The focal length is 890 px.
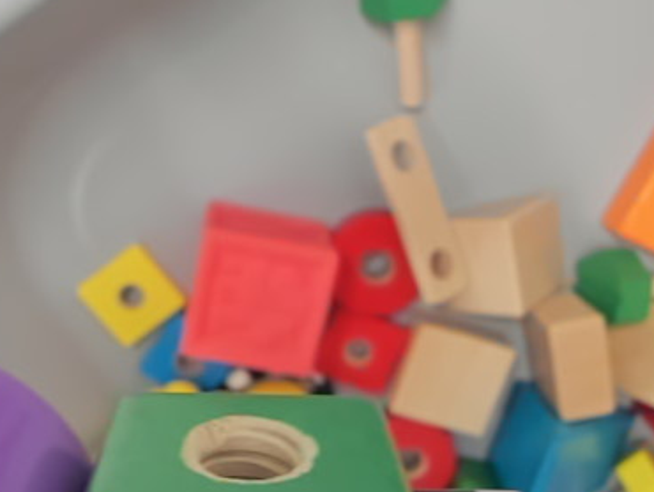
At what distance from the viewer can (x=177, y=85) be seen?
15.14 inches

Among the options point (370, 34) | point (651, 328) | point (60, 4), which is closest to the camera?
point (60, 4)

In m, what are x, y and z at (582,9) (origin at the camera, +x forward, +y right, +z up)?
(0.393, 0.107, 0.100)

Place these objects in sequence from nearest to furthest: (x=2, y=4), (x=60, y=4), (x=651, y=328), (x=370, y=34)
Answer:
(x=2, y=4) < (x=60, y=4) < (x=370, y=34) < (x=651, y=328)

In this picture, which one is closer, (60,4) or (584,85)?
(60,4)

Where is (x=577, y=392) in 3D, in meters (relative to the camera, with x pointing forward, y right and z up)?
(0.389, 0.106, -0.063)

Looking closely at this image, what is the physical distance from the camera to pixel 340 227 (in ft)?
1.288

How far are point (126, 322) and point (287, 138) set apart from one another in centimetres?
10.9

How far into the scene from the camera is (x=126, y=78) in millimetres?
381

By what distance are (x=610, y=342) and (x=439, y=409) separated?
0.279 ft

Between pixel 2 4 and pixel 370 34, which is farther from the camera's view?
pixel 370 34

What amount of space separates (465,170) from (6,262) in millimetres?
207

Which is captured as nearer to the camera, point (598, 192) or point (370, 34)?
point (370, 34)

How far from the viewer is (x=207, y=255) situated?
35.1 centimetres

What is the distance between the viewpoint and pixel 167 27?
37.8 centimetres

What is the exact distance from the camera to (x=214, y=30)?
0.380 m

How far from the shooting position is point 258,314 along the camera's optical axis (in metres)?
0.359

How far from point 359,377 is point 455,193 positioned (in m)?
0.095

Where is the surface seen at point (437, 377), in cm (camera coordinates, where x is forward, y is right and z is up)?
(40.7, 5.0, -6.0)

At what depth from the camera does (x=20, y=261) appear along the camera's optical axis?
0.391 m

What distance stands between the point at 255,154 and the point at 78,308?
0.352 ft

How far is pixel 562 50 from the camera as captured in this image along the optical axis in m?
0.396

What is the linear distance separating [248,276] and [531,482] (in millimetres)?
151
